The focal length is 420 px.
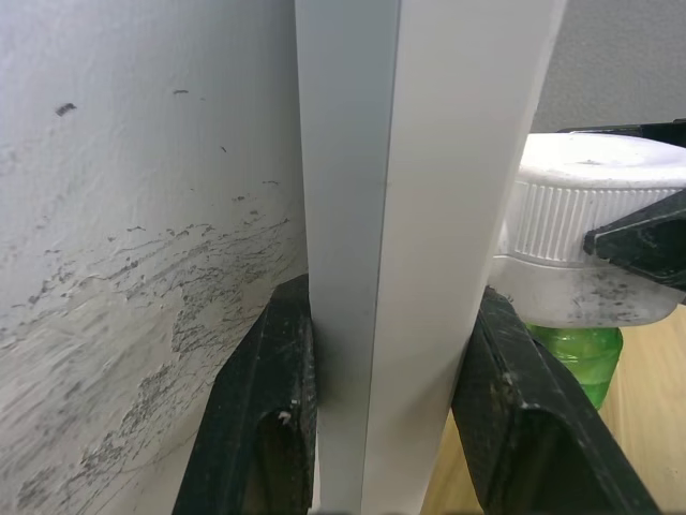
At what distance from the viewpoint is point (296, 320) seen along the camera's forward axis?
2.82 inches

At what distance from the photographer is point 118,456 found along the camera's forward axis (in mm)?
95

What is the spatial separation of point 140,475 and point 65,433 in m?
0.031

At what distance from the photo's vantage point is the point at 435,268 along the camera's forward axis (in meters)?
0.061

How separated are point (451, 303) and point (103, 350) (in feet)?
0.221

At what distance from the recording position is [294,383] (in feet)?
0.198

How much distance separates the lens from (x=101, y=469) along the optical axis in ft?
0.300

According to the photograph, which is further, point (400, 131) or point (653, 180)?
point (653, 180)

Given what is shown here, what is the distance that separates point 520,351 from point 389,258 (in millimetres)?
26

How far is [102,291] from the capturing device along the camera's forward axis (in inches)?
3.07

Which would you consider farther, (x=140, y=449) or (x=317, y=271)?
(x=140, y=449)

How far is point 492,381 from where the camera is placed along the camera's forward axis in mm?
63

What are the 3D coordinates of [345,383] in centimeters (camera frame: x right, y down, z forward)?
(0.0, 2.2, 7.5)

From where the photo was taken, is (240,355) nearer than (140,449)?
Yes

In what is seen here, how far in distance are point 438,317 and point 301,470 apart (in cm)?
3.1

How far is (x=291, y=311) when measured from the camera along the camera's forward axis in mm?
74

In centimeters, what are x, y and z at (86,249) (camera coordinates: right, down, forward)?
(-4.5, -0.1, 7.3)

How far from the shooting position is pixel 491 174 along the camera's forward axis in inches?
2.21

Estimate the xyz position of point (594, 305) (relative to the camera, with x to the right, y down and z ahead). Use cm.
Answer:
(5.7, 1.1, 9.7)

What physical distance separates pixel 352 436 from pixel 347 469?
0.014 meters
